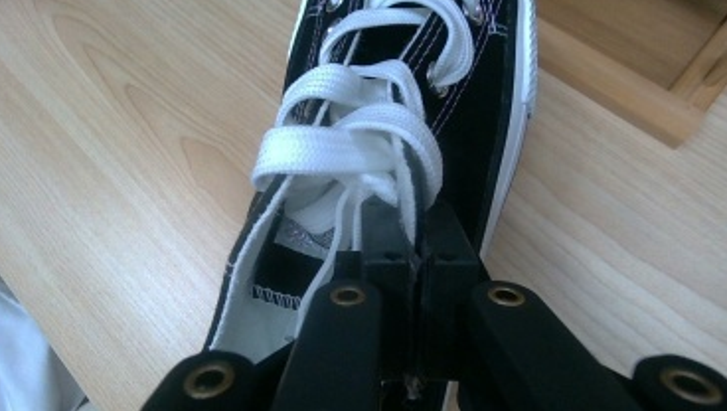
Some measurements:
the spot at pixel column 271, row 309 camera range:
5.3in
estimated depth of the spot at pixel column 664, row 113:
8.7in
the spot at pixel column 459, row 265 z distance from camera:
3.1in
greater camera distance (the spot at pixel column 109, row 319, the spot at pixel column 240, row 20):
the spot at pixel column 240, row 20
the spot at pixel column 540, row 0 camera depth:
10.0in
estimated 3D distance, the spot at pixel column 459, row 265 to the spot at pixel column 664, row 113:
8.2in
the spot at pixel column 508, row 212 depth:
8.8in
